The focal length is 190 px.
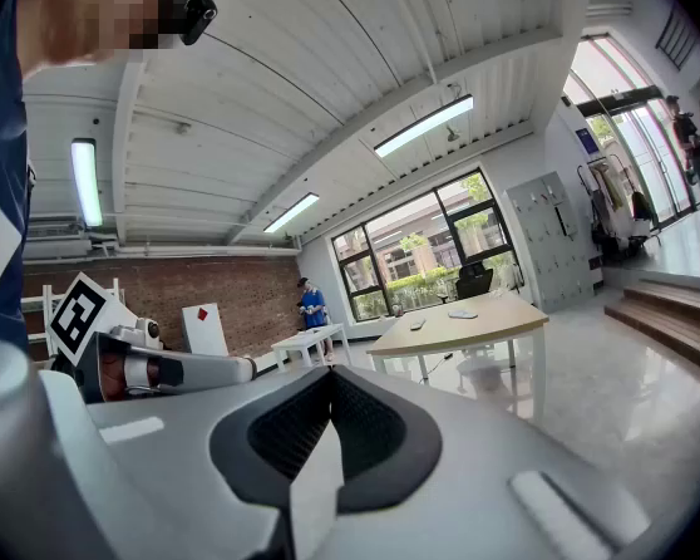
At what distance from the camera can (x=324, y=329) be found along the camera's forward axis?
92.20 inches

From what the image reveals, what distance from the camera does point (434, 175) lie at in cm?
287.5

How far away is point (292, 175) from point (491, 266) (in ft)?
11.401

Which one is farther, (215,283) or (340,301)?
(340,301)

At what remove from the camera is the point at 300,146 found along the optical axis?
5.793 ft

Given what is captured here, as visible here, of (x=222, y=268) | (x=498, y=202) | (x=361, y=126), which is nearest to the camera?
(x=361, y=126)

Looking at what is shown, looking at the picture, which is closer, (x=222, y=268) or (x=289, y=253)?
(x=222, y=268)

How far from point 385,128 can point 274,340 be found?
13.361 feet

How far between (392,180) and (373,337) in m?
3.091

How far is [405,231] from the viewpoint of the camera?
3.666 metres

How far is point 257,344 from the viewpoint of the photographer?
331.0 centimetres

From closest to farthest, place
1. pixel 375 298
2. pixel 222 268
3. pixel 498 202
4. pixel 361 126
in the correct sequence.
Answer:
1. pixel 361 126
2. pixel 498 202
3. pixel 222 268
4. pixel 375 298

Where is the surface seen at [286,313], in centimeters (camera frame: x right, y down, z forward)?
(-143.4, 76.5, 410.5)

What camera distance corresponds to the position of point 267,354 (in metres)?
3.418

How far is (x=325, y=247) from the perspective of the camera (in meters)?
4.284

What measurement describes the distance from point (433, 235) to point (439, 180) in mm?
1015

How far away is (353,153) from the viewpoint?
7.093 feet

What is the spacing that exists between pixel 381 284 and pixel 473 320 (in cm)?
290.8

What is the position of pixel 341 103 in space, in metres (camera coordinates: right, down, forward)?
(-0.049, -1.663, 1.370)

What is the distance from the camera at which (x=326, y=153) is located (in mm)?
1777

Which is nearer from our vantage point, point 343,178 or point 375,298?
point 343,178

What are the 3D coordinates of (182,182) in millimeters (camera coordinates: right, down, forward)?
(-1879, -1094, 1506)

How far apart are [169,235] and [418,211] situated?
177.17 inches
